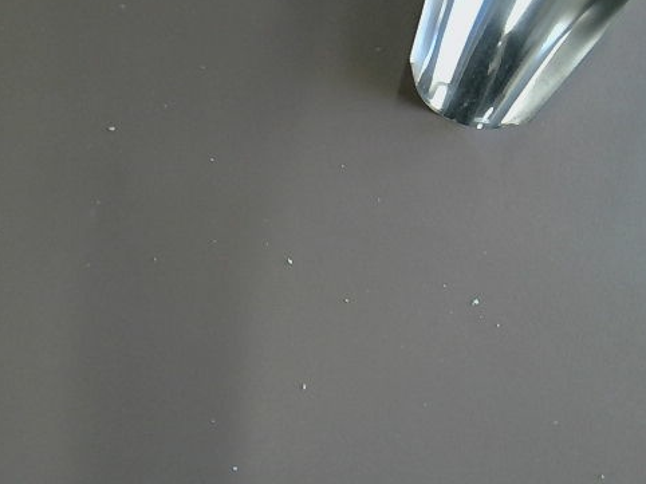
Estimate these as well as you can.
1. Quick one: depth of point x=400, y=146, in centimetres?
Roughly 32.7 centimetres.
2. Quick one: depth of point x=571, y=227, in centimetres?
Roughly 33.2 centimetres.
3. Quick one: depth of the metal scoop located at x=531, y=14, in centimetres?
Roughly 29.9 centimetres.
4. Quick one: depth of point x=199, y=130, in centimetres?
Roughly 32.5 centimetres.
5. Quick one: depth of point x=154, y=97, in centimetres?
Roughly 32.4 centimetres.
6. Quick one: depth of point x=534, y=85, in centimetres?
Roughly 30.6 centimetres.
